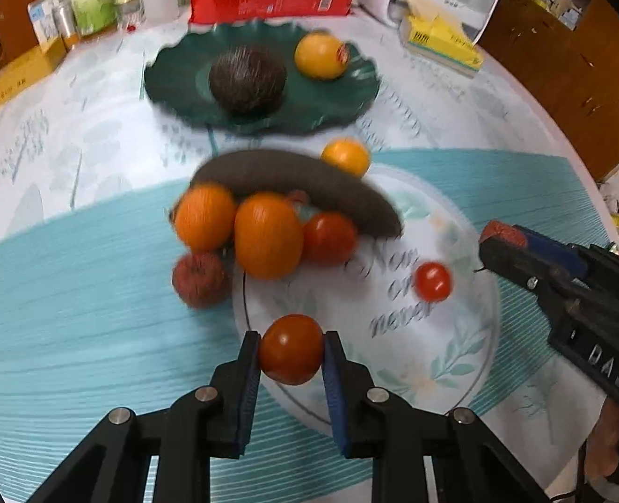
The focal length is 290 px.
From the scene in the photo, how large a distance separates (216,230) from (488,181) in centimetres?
26.9

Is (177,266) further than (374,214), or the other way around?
(374,214)

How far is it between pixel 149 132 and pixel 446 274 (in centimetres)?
26.0

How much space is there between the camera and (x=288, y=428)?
0.455 ft

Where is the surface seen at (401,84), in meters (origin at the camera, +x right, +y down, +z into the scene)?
(0.118, -0.209, 0.304)

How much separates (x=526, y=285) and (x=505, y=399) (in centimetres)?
11.9

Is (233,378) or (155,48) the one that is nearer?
(233,378)

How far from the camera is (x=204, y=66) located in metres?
0.258

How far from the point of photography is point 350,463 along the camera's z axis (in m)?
0.134

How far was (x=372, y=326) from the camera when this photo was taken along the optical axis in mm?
172

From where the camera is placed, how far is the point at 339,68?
24.9cm

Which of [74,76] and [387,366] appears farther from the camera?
[74,76]

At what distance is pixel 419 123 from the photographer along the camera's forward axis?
271 millimetres

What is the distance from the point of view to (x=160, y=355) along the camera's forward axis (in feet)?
0.469

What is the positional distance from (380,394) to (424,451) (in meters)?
0.023

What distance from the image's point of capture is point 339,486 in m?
0.126

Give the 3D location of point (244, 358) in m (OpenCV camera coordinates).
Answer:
(-0.023, 0.038, 0.096)
